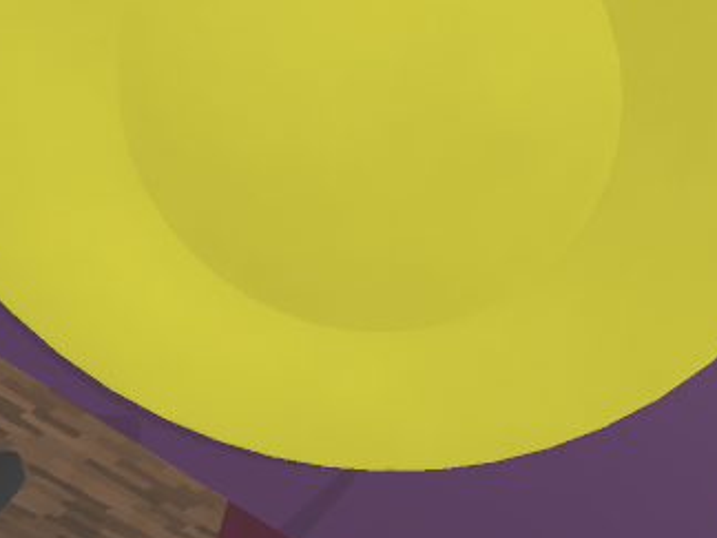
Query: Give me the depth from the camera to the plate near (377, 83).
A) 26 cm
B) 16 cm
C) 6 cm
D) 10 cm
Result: B
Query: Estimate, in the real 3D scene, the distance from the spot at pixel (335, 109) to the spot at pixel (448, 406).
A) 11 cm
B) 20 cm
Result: A
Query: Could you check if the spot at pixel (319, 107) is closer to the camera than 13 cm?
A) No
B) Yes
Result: A
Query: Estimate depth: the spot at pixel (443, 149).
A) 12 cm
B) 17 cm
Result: B
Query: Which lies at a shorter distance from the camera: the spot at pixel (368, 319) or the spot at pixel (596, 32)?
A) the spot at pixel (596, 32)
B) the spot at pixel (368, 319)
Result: A
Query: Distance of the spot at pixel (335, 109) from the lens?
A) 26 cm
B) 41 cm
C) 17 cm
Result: C
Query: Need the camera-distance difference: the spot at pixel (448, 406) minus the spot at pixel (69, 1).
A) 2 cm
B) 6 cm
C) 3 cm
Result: B
